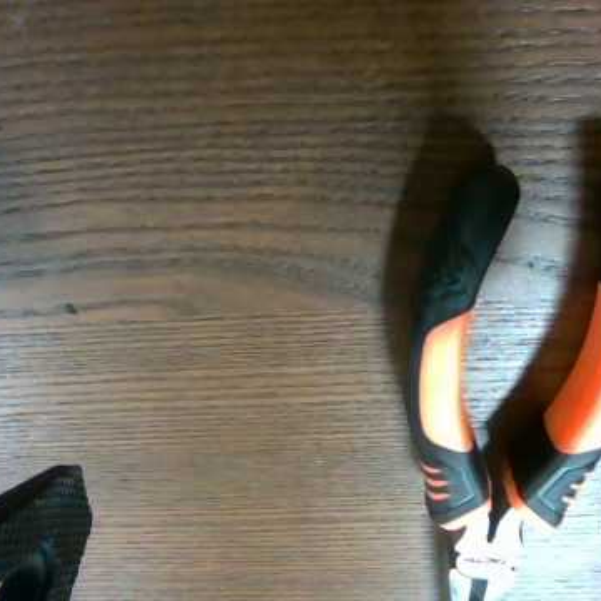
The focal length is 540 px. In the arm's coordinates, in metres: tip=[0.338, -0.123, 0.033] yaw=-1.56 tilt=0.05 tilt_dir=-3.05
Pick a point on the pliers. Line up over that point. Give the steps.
Pliers: at (545, 468)
Where the gripper would land: (349, 362)
Error right in the picture ≈ 0.047 m
Error up in the picture ≈ -0.021 m
Picture right, in the arm's axes = (cos(yaw), sin(yaw)) = (cos(-1.56), sin(-1.56)) = (0.011, -1.000)
Picture up, in the arm's axes = (-sin(yaw), cos(yaw)) = (1.000, 0.011)
Move = error right × picture right + error up × picture up = 0.047 × (0.011, -1.000) + (-0.021) × (1.000, 0.011) = (-0.020, -0.047) m
New position = tip + move = (0.338, -0.123) + (-0.020, -0.047) = (0.318, -0.170) m
Length of the move = √((-0.020)² + (-0.047)²) = 0.051 m
Lined up to begin with (within 0.02 m)? 0.051 ≥ 0.02, so no
